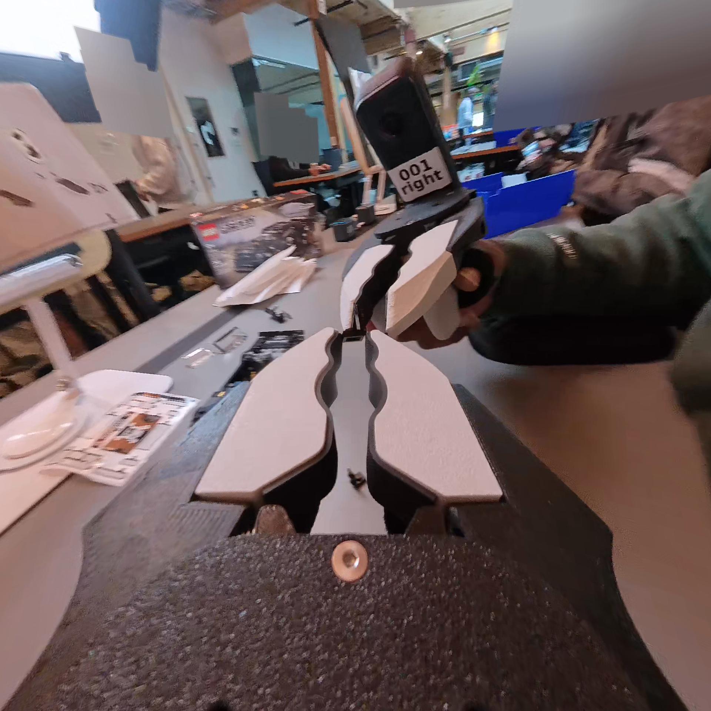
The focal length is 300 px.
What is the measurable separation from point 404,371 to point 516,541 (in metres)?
0.055

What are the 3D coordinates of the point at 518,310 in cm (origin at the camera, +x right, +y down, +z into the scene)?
(14.8, -4.1, 27.1)

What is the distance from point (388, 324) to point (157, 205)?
8.780ft

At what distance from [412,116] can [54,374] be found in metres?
0.587

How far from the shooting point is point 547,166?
0.881m

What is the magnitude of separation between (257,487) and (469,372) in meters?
0.281

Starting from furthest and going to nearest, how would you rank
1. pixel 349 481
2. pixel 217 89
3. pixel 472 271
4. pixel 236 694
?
pixel 217 89, pixel 349 481, pixel 472 271, pixel 236 694

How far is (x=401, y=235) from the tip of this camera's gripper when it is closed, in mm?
107

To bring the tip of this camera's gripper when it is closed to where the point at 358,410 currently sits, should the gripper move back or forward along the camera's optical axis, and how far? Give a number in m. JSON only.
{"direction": "forward", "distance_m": 0.145}

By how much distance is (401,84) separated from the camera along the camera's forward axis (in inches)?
6.92

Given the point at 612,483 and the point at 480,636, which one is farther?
the point at 612,483

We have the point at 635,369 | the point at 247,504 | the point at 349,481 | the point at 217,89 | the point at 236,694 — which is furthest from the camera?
the point at 217,89

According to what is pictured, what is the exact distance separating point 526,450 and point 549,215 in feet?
2.869

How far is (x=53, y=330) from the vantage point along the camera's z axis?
0.332 meters

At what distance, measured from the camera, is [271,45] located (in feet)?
15.843

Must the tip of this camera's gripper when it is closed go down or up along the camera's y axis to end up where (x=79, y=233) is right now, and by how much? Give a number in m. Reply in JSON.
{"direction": "up", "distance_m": 0.105}

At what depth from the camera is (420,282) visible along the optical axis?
15.0 centimetres

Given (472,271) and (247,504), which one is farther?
(472,271)

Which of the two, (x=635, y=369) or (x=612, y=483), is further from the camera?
(x=635, y=369)

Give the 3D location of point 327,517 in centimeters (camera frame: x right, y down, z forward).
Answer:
(-1.9, 11.3, 20.8)

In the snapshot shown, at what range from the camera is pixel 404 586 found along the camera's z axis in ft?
0.152

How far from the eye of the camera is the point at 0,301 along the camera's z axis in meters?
0.252

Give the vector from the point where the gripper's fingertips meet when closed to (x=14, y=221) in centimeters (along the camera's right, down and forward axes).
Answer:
(-28.0, -10.1, 10.2)

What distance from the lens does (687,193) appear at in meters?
0.271

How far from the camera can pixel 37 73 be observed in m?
0.403

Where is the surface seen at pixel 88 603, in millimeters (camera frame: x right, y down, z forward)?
(-42, 39, 47)

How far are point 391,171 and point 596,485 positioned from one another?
0.260 metres
